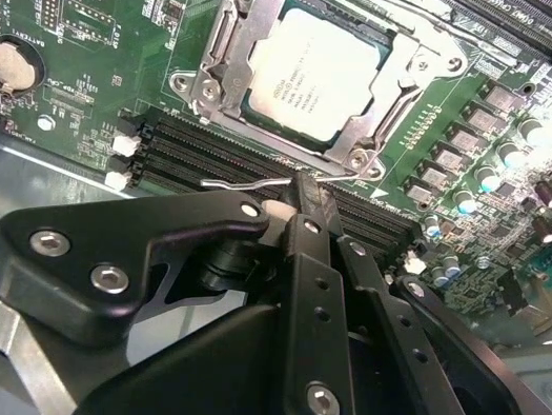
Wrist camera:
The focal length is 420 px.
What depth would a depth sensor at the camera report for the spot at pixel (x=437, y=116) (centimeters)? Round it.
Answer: 18 cm
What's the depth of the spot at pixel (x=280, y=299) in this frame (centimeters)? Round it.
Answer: 9 cm
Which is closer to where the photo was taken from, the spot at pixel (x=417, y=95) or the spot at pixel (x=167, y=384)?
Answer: the spot at pixel (x=167, y=384)
